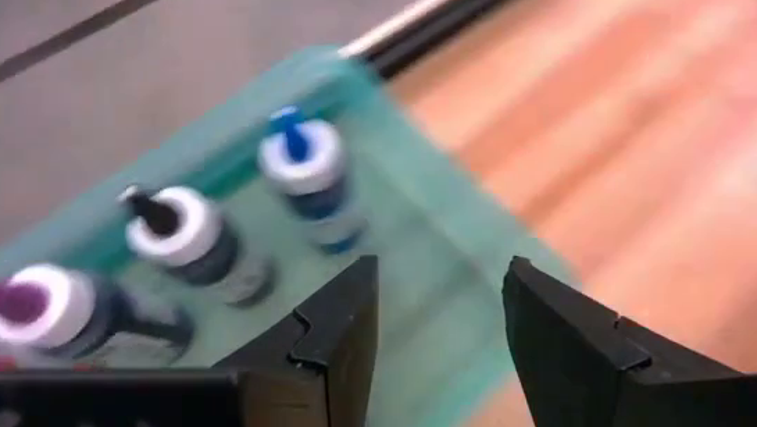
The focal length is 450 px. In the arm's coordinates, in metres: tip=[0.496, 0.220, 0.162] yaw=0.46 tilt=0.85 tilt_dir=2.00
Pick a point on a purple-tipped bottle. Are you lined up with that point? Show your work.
Purple-tipped bottle: at (65, 316)
Spot straight below the gripper: (421, 369)
Offset right in the image ≈ -0.131 m
Offset up in the image ≈ 0.005 m
Image right, in the arm's axes = (cos(yaw), sin(yaw)) = (cos(0.46), sin(0.46)) = (0.896, 0.444)
Image up, in the arm's axes = (-sin(yaw), cos(yaw)) = (-0.444, 0.896)
Move = offset right × image right + offset up × image up = -0.131 × (0.896, 0.444) + 0.005 × (-0.444, 0.896) = (-0.120, -0.054) m
Goal = tip + move = (0.496, 0.220) + (-0.120, -0.054) = (0.376, 0.166) m
Length of the move = √((-0.120)² + (-0.054)²) = 0.132 m
Lined up (within 0.02 m)? 0.132 ≥ 0.02, so no
